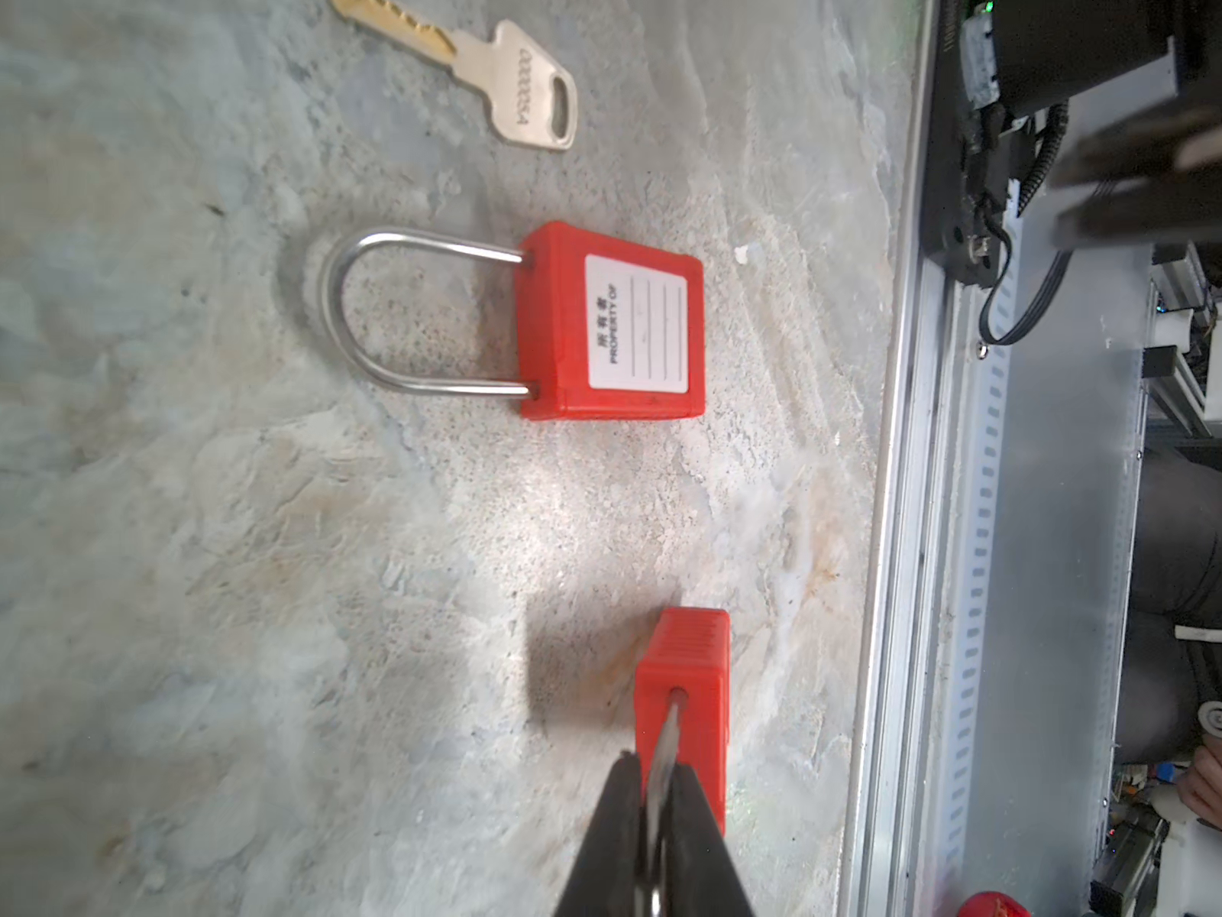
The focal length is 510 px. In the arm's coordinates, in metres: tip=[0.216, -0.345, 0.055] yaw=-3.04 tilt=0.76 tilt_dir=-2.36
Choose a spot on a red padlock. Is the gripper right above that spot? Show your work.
Red padlock: pixel (609, 297)
Going straight down, the gripper lands at: (530, 695)
Offset right in the image: about 0.008 m
Offset up in the image: about 0.092 m
Image right, in the arm's axes = (cos(yaw), sin(yaw)) = (cos(-3.04), sin(-3.04)) = (-0.995, -0.101)
Image up, in the arm's axes = (-sin(yaw), cos(yaw)) = (0.101, -0.995)
Move = offset right * image right + offset up * image up = 0.008 * (-0.995, -0.101) + 0.092 * (0.101, -0.995) = (0.001, -0.092) m
New position = tip + move = (0.216, -0.345) + (0.001, -0.092) = (0.217, -0.437) m
Length of the move = sqrt(0.001^2 + (-0.092)^2) = 0.092 m
Lined up (within 0.02 m)? 0.092 >= 0.02, so no
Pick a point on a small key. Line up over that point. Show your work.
Small key: pixel (508, 68)
Going straight down, the gripper lands at: (530, 695)
Offset right in the image: about -0.009 m
Offset up in the image: about 0.141 m
Image right, in the arm's axes = (cos(yaw), sin(yaw)) = (cos(-3.04), sin(-3.04)) = (-0.995, -0.101)
Image up, in the arm's axes = (-sin(yaw), cos(yaw)) = (0.101, -0.995)
Move = offset right * image right + offset up * image up = -0.009 * (-0.995, -0.101) + 0.141 * (0.101, -0.995) = (0.023, -0.139) m
New position = tip + move = (0.216, -0.345) + (0.023, -0.139) = (0.239, -0.484) m
Length of the move = sqrt(0.023^2 + (-0.139)^2) = 0.141 m
Lined up before moving (within 0.02 m)? 0.141 >= 0.02, so no
